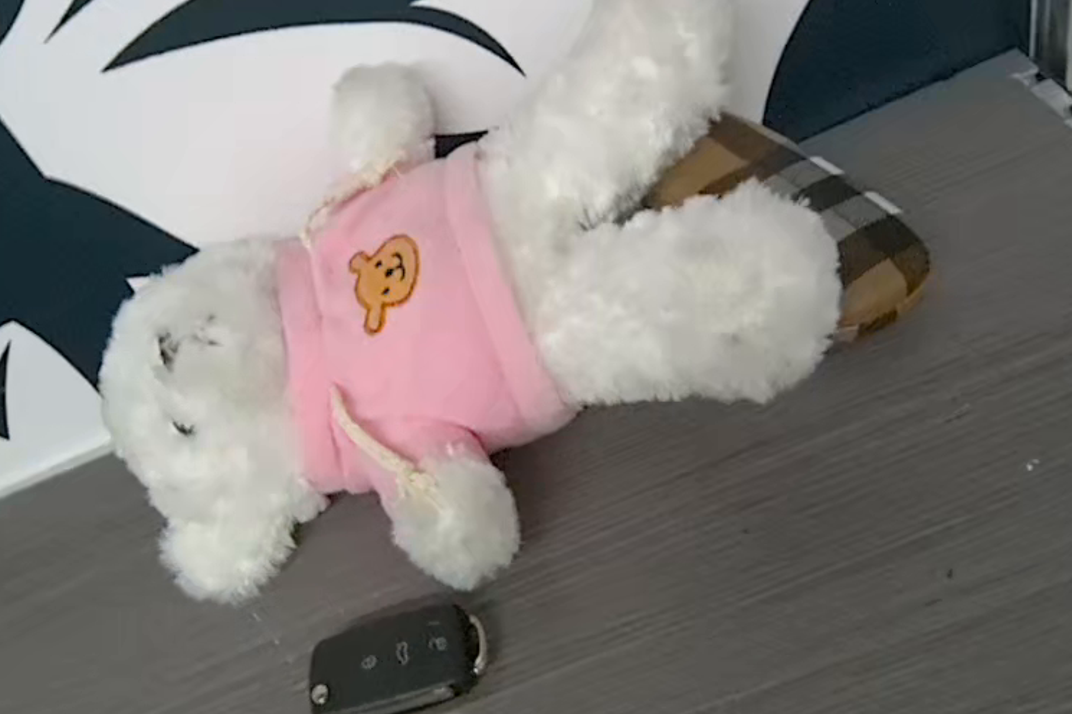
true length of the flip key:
7.2 centimetres
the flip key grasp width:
3.9 centimetres
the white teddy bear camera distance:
38.1 centimetres
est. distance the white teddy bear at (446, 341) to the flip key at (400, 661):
11.6 centimetres
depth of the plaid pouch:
38.8 centimetres
